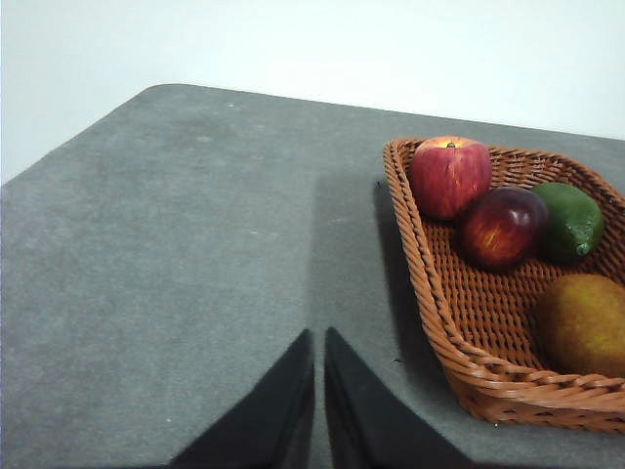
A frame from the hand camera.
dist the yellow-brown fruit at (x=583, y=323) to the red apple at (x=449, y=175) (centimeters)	15.9
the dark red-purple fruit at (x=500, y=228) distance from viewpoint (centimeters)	31.8
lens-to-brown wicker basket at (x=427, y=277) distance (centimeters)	24.8
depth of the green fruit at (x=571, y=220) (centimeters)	33.7
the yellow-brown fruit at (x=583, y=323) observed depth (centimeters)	24.1
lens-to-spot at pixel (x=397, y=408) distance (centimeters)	8.1
